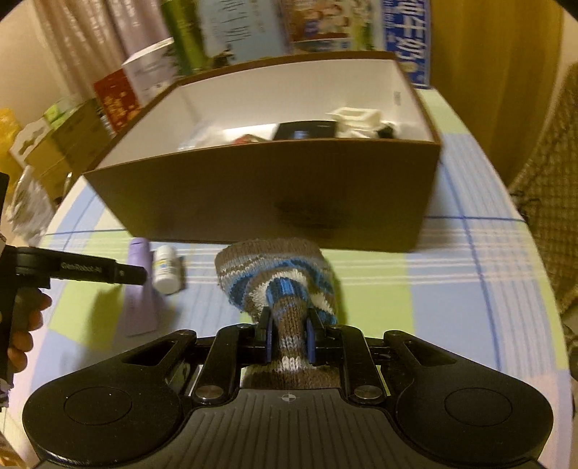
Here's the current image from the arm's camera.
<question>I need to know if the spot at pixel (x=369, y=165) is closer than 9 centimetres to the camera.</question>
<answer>no</answer>
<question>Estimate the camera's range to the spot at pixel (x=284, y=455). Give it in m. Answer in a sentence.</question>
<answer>The distance from the camera to the spot at pixel (x=284, y=455) is 0.039 metres.</answer>
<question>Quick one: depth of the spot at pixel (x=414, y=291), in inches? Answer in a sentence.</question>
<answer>The spot at pixel (x=414, y=291) appears at a camera distance of 8.5 inches.</answer>
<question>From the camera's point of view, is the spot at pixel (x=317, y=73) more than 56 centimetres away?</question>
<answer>no</answer>
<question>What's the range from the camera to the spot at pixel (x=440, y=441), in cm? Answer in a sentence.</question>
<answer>Looking through the camera, the spot at pixel (x=440, y=441) is about 3.7 centimetres away.</answer>
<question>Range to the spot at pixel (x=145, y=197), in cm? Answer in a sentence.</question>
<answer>Looking through the camera, the spot at pixel (x=145, y=197) is about 24.0 centimetres away.</answer>
